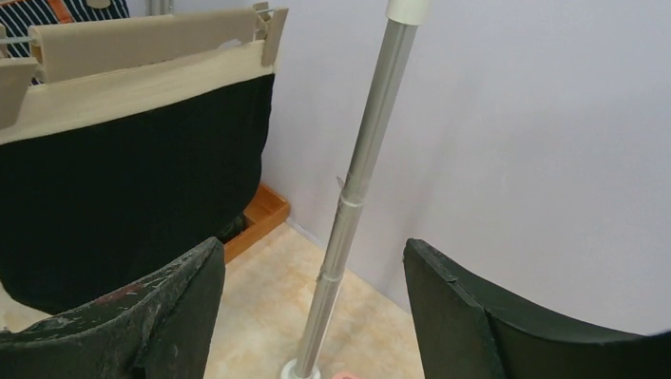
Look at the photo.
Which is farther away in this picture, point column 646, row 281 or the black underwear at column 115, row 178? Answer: point column 646, row 281
